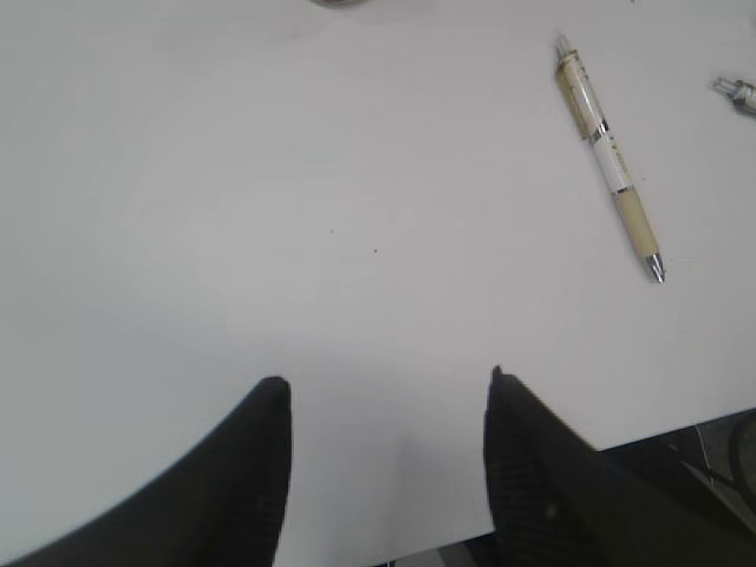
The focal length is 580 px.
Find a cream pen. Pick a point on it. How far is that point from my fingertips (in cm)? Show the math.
Where the fingertips would meet: at (389, 417), depth ≈ 12.0 cm
Cream pen: at (606, 154), depth ≈ 32.4 cm
Ahead = object depth - fingertip depth = 32.4 - 12.0 = 20.4 cm
Right of the fingertips ≈ 12.4 cm
Down from the fingertips ≈ -9.3 cm
Total distance = √(ahead² + right² + down²) = √(20.4² + 12.4² + (-9.3)²) = 25.6 cm
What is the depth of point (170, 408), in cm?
29.9
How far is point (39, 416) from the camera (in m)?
0.294
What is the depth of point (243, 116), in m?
0.319
